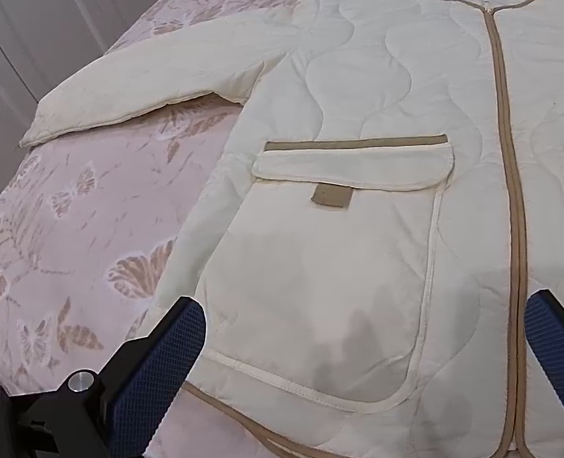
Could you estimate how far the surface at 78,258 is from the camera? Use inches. 14.0 in or so.
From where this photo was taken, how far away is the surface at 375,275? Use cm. Roughly 24.7 cm from the viewpoint.
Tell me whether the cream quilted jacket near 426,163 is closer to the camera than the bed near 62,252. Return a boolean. True
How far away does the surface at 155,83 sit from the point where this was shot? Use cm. About 44.4 cm from the camera.
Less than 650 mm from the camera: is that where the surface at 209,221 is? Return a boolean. True
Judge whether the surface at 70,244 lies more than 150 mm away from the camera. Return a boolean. True
